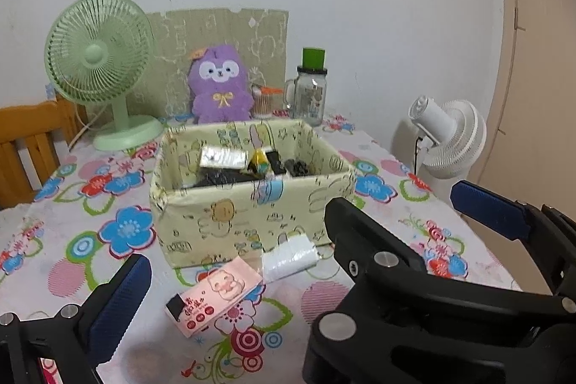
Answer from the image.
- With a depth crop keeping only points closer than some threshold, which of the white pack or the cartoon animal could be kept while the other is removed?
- The white pack.
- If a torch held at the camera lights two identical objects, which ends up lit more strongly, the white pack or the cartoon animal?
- The white pack.
